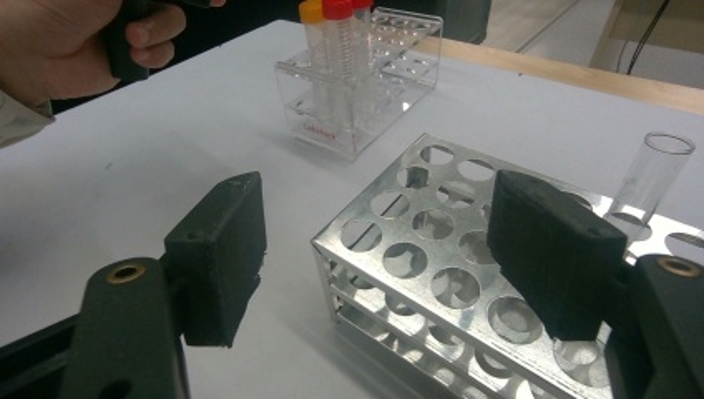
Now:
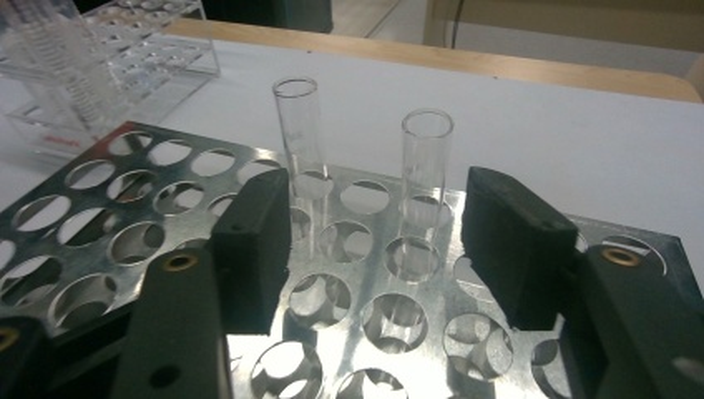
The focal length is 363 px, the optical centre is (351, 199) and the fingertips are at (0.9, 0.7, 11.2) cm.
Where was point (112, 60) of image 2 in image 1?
[377, 72]
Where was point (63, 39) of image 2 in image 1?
[356, 53]
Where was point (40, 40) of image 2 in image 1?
[345, 54]
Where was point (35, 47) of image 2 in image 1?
[340, 59]
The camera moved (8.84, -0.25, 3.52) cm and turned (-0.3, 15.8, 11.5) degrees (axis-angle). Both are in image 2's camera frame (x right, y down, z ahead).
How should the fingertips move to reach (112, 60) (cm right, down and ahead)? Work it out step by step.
Match in image 1: (377, 72)
Lens distortion: small
Corrected for the turn = (377, 72) rotated by (0.3, -15.8, -11.5) degrees = (249, 74)
Shift in x = 249 - 112 = 137 px
Pixels from centre = 249 - 351 = -102 px
Depth = (focal length · move right - pixels from centre · move ahead) / shift = (363 · 8.84 - (-102) · 3.52) / 137 = (3208.92 - (-359.04)) / 137 = 3567.96 / 137 = 26.0 cm
Right of the camera ≈ -17.4 cm
Down from the camera ≈ -10.1 cm
From the fingertips = (right, down, depth) - fingertips = (-17.4, -10.1, 26.0) - (0.9, 0.7, 11.2) = (-18.3, -10.8, 14.8) cm
Between the fingers? no
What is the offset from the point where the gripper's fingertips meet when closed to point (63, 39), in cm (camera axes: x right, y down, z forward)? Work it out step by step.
Match in image 1: (356, 53)
Lens distortion: small
Corrected for the turn = (356, 53) rotated by (0.3, -15.8, -11.5) degrees = (223, 56)
Shift in x = 223 - 63 = 160 px
Pixels from centre = 223 - 351 = -128 px
Depth = (focal length · move right - pixels from centre · move ahead) / shift = (363 · 8.84 - (-128) · 3.52) / 160 = (3208.92 - (-450.56)) / 160 = 3659.48 / 160 = 22.9 cm
Right of the camera ≈ -18.4 cm
Down from the camera ≈ -10.2 cm
From the fingertips = (right, down, depth) - fingertips = (-18.4, -10.2, 22.9) - (0.9, 0.7, 11.2) = (-19.3, -10.9, 11.7) cm
Between the fingers? no
